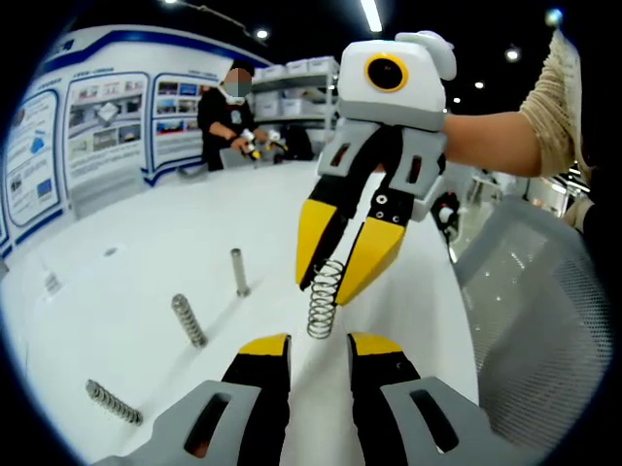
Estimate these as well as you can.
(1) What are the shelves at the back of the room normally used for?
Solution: They are normally used for storing boxes and other items.
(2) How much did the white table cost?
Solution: I can't tell what the table cost from a photo.
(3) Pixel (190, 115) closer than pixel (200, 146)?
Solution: Yep.
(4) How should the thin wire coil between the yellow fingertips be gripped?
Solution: Grip it gently, so that it doesn't bend or pop out.
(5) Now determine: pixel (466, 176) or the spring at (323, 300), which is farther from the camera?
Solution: pixel (466, 176)
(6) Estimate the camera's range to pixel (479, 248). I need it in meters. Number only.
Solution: 0.255
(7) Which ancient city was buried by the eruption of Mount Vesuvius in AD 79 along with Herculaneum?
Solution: Pompeii
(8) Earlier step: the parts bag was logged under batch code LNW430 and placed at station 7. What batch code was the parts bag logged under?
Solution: LNW430
